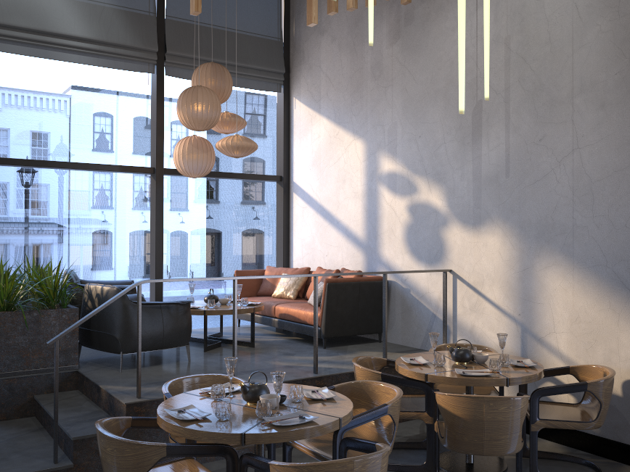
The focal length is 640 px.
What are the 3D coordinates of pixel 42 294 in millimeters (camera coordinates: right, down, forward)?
(-2461, 531, 5866)

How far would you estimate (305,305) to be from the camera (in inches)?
287

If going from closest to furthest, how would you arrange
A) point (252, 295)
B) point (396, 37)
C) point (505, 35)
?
point (505, 35) → point (396, 37) → point (252, 295)

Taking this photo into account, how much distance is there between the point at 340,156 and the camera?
7996mm

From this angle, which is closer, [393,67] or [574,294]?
[574,294]

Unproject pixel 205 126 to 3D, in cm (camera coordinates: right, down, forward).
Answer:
(-115, -115, 676)

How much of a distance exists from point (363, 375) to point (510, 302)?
1.77m

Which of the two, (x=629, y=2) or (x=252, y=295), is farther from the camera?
(x=252, y=295)

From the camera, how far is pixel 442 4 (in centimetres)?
649

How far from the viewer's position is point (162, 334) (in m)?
5.78

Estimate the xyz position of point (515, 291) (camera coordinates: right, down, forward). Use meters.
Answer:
(1.79, 0.50, 5.71)

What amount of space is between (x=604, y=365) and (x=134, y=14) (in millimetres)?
6446

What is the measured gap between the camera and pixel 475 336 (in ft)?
20.0

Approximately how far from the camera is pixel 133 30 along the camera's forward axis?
7810 millimetres

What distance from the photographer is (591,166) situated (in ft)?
16.7

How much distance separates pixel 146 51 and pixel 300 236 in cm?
306

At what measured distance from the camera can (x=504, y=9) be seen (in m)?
5.83

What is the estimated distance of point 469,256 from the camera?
20.2 feet

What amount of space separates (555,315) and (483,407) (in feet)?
6.10

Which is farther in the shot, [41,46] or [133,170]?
[133,170]

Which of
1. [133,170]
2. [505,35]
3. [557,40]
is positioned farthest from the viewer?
[133,170]

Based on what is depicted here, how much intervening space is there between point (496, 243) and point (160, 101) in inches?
178

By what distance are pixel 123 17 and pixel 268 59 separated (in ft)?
6.53
